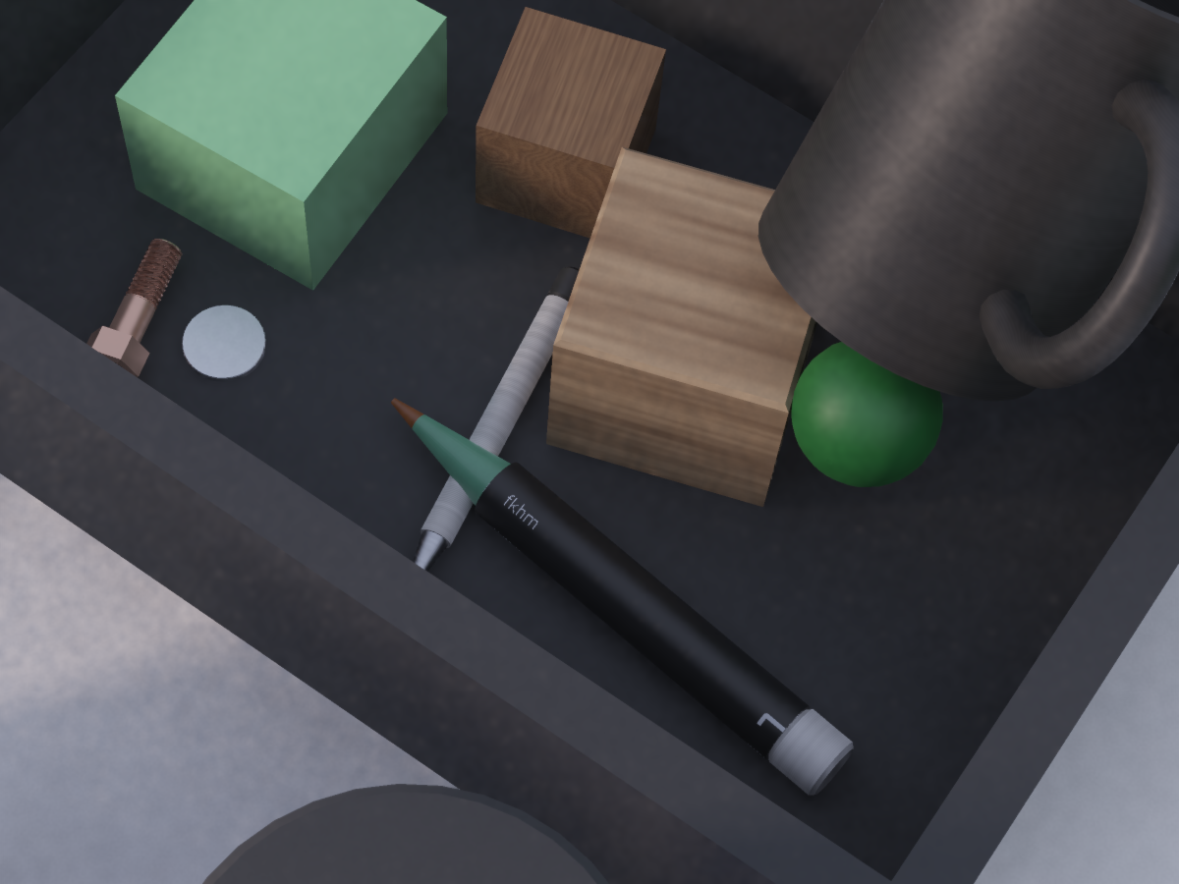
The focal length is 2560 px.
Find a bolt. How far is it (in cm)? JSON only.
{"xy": [138, 308], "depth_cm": 58.7}
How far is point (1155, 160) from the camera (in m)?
0.458
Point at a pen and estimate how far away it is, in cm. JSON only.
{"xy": [499, 416], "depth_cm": 58.2}
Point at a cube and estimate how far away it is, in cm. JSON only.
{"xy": [679, 334], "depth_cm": 54.3}
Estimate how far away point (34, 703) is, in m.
0.559
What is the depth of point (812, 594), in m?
0.575
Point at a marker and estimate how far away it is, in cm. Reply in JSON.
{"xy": [641, 609], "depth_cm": 55.6}
